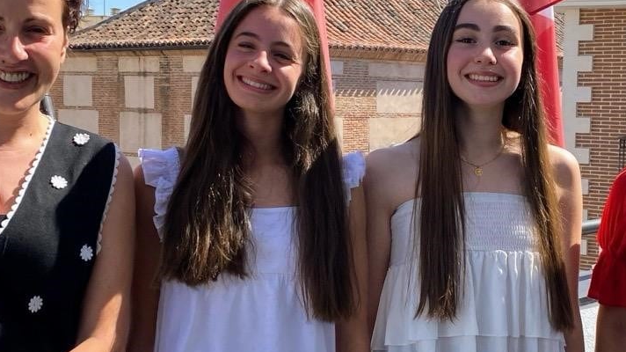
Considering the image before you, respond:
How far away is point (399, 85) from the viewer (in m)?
27.1

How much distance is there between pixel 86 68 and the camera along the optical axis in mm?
28265

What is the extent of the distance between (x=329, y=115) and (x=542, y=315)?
2.15 feet

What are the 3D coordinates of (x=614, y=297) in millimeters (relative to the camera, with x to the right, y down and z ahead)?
(708, 284, 2303)

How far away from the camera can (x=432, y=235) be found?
7.19 feet

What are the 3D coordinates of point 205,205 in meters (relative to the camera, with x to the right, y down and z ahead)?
(-0.21, 0.06, 2.05)

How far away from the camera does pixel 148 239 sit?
2.14 metres

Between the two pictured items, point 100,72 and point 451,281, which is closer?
point 451,281

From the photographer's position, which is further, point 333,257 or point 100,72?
point 100,72

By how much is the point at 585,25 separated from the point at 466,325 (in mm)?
13875

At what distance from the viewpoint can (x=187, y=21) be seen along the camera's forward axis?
26956mm

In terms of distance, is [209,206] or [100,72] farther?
[100,72]

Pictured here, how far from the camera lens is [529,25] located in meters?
2.33

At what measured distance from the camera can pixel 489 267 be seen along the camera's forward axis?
222 centimetres

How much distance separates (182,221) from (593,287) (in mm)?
987

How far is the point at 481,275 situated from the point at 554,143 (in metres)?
0.86

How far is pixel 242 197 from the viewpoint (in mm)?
2098

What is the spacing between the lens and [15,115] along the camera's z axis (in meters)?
1.92

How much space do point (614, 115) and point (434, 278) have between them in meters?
13.5

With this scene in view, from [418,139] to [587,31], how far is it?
44.8 feet

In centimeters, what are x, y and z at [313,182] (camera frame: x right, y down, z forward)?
(0, 1, 210)

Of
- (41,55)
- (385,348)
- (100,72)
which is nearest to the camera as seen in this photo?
(41,55)

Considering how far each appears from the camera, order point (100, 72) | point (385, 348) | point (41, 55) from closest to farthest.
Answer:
point (41, 55)
point (385, 348)
point (100, 72)
